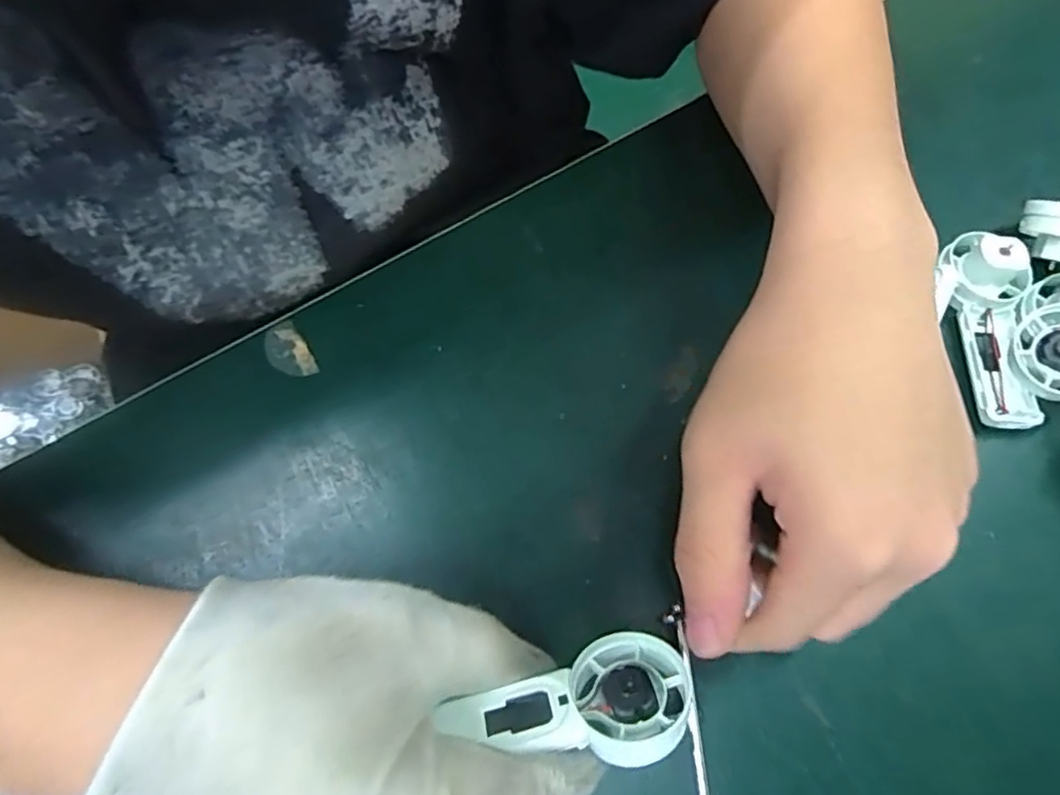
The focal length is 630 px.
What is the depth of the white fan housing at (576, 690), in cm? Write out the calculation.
Edge pixels: (435, 708), (682, 741)
True size ≈ 8.1 cm
Size in pixels = √((682 − 435)² + (741 − 708)²) = 249 px
Depth = focal length × true size / size in pixels = 630 × 8.1 / 249 = 20.5 cm
